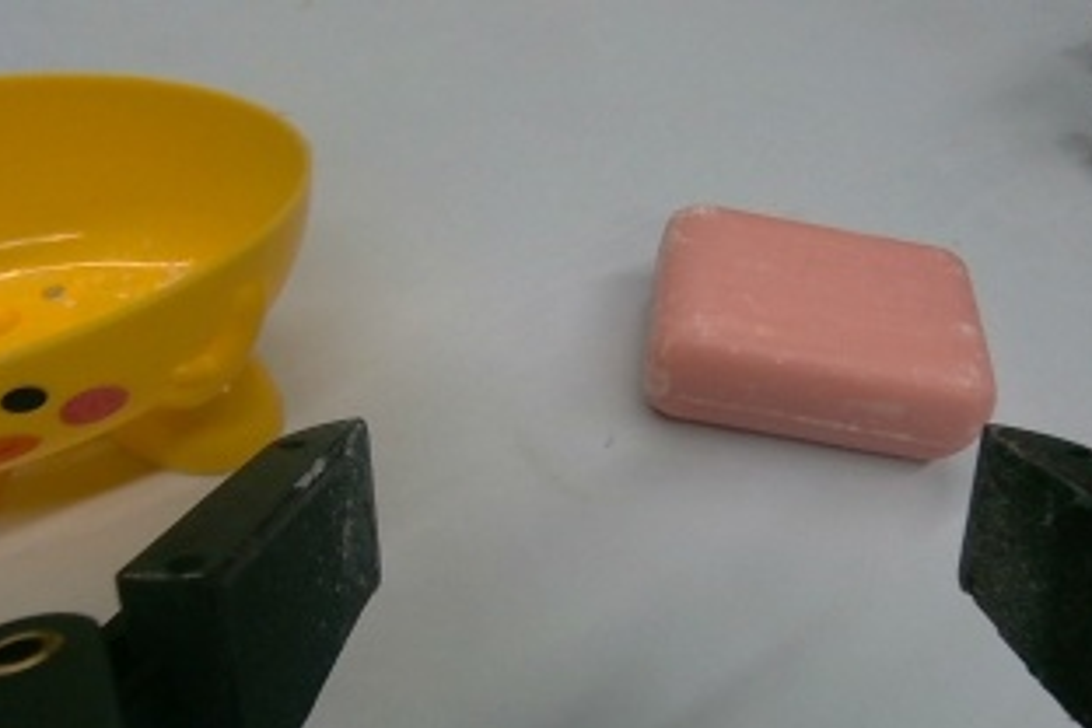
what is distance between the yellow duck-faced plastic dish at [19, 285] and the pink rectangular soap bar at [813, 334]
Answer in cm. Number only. 16.4
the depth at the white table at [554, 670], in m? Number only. 0.146
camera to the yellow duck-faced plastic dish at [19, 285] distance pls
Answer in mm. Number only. 150
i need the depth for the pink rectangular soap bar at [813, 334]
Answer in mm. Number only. 167
